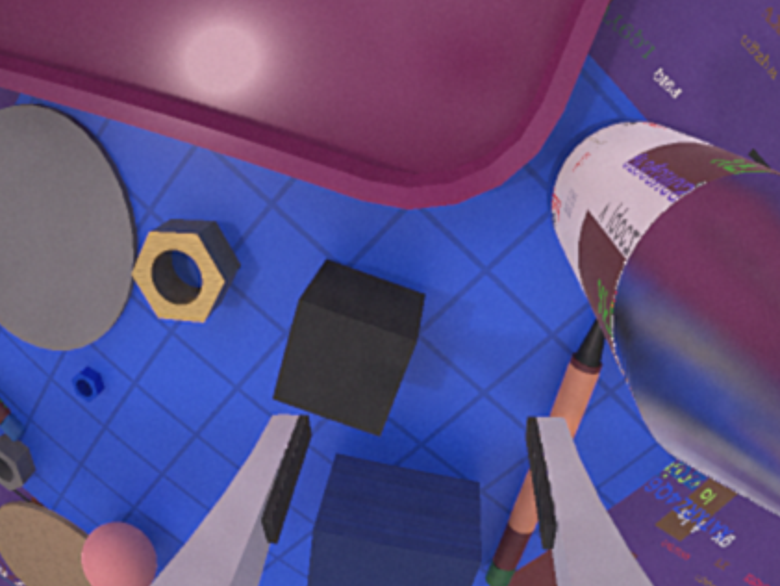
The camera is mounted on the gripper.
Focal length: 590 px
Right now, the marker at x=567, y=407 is 3 in from the gripper tips.
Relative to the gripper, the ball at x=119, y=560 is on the left.
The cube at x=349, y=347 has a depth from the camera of 7 in.
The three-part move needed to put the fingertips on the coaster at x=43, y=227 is 6 in to the left, 1 in up and 3 in forward.
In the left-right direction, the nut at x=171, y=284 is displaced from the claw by 4 in to the left.
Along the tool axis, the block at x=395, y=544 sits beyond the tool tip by 1 in.
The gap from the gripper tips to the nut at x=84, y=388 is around 7 in.
